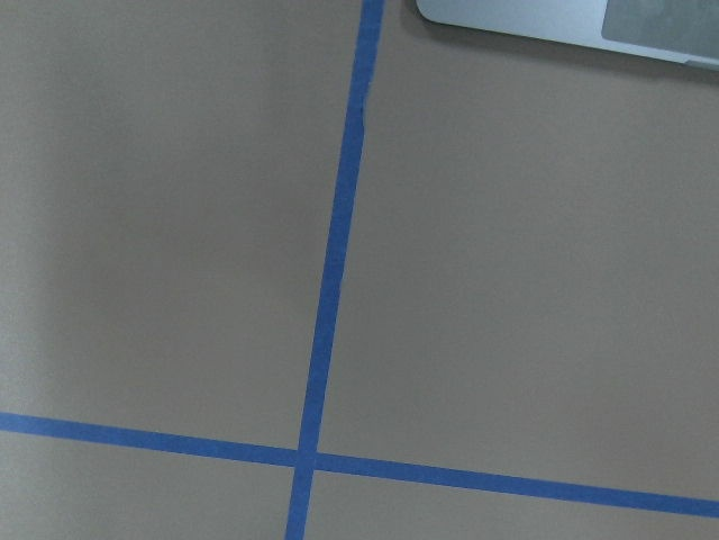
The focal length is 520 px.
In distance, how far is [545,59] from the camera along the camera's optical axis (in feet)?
0.807

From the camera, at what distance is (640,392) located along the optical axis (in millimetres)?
275

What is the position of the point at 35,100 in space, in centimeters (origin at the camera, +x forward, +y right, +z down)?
(24.4, -15.2, -8.1)

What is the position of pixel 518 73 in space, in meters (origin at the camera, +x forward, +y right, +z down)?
(0.247, 0.075, -0.094)

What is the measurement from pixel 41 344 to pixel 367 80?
209 mm

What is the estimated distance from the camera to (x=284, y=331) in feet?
0.869

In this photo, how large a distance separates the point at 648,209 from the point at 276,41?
198 millimetres

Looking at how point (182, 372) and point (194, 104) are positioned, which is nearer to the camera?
point (194, 104)

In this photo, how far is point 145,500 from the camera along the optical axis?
0.278 m

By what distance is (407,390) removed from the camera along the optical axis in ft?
0.891

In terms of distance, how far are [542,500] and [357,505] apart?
0.328 ft

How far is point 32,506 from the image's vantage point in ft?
0.910

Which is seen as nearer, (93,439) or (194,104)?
(194,104)

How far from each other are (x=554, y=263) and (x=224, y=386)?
17.9 cm

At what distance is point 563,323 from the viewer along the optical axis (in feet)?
0.878

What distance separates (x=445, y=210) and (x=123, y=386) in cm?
18.7

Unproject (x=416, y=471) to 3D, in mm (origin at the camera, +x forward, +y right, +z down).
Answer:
(278, 30, 106)

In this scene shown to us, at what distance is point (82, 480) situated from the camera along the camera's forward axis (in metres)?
0.276

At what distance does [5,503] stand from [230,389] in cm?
13.9

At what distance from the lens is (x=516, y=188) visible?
0.256 m
